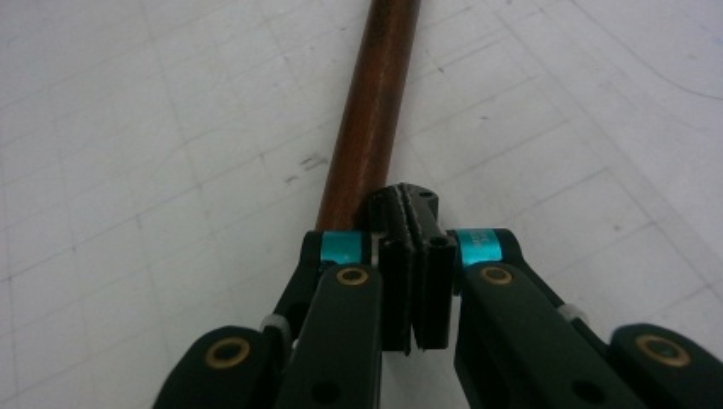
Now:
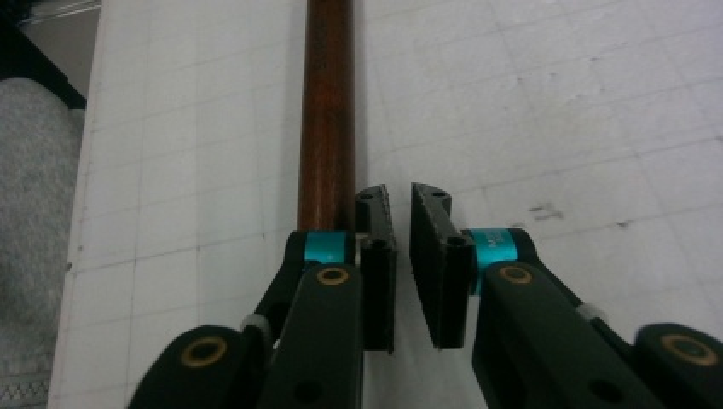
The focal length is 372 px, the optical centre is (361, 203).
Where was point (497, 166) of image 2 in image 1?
[267, 133]
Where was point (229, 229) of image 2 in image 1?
[39, 252]
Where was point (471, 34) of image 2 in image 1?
[240, 30]
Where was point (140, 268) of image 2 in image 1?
out of view
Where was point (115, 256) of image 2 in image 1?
out of view
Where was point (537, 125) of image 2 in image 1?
[298, 91]
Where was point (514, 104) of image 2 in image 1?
[278, 79]
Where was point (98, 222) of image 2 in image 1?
out of view
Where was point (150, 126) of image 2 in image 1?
out of view
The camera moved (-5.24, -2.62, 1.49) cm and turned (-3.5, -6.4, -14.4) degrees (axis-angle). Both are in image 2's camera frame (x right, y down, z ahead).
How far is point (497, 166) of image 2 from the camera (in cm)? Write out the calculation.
In image 1: (267, 133)
Lens distortion: small
With the camera's turn undone = (267, 133) rotated by (3.5, 6.4, 14.4) degrees = (332, 95)
Disparity in x = 332 - 497 = -165 px
Pixels from centre = 332 - 361 = -29 px
Depth = (focal length * move right - pixels from centre * move ahead) / disparity = (372 * (-5.24) - (-29) * 1.49) / (-165) = (-1949.28 - (-43.21)) / (-165) = -1906.07 / (-165) = 11.6 cm
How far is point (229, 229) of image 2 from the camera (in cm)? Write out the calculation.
In image 1: (39, 252)
Lens distortion: small
With the camera's turn undone = (39, 252) rotated by (3.5, 6.4, 14.4) degrees = (106, 156)
Disparity in x = 106 - 229 = -123 px
Pixels from centre = 106 - 361 = -255 px
Depth = (focal length * move right - pixels from centre * move ahead) / disparity = (372 * (-5.24) - (-255) * 1.49) / (-123) = (-1949.28 - (-379.95)) / (-123) = -1569.33 / (-123) = 12.8 cm
